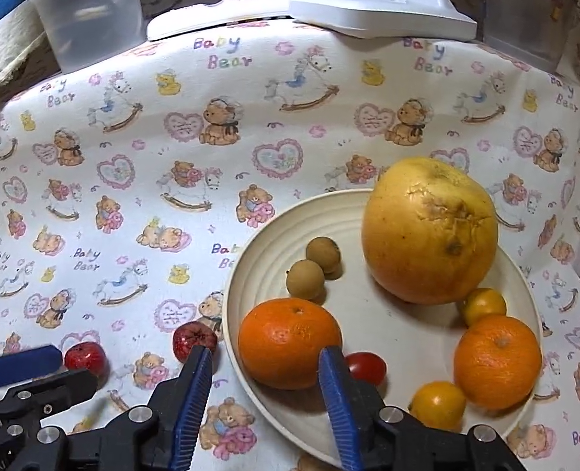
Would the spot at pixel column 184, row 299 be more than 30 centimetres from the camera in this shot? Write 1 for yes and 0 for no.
0
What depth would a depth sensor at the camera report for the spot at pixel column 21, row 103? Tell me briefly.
17.7 centimetres or so.
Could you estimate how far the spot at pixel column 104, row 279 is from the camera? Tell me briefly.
Estimated at 21.6 centimetres.
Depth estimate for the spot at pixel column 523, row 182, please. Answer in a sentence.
It's 20.7 centimetres away.
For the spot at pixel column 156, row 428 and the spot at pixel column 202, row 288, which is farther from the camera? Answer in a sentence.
I'd go with the spot at pixel column 202, row 288.
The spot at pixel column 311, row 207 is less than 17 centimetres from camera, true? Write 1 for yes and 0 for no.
0
